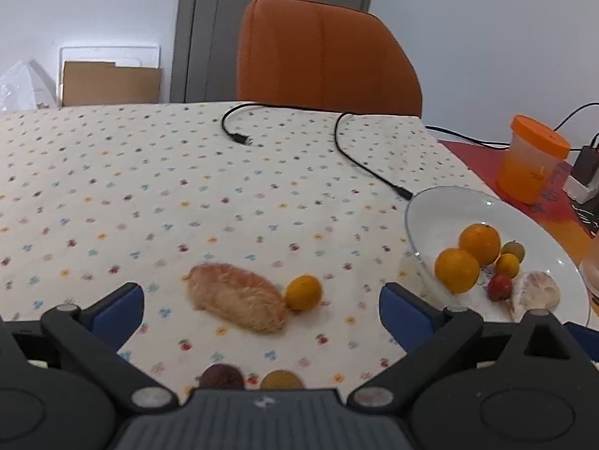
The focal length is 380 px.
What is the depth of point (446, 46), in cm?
117.3
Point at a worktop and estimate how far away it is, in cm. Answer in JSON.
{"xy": [90, 193], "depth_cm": 32.0}
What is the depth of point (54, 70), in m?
1.46
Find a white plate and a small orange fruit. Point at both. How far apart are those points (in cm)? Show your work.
White plate: at (425, 208), depth ≈ 33.4 cm
Small orange fruit: at (304, 292), depth ≈ 24.8 cm
Difference across the image ≈ 13.6 cm
Depth difference = 33.4 − 24.8 = 8.6 cm
Straight-line distance = √(difference across the image² + depth difference²) = √(13.6² + 8.6²) = 16.1 cm
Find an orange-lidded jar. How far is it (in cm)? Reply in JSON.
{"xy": [532, 163], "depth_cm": 43.5}
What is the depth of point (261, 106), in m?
0.54
